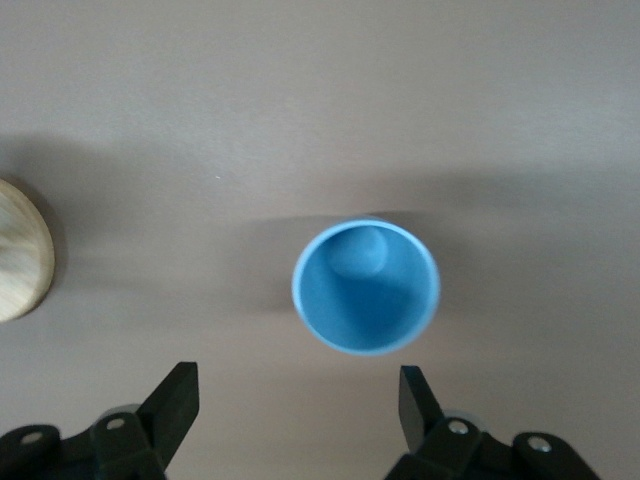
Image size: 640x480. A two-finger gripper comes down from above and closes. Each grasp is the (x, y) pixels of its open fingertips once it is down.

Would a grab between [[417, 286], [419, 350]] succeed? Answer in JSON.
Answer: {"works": false, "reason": "finger_hits_object"}

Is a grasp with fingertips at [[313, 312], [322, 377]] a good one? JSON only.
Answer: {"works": false, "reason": "finger_hits_object"}

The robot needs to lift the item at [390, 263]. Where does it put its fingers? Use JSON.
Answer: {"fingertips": [[371, 249], [455, 244]]}

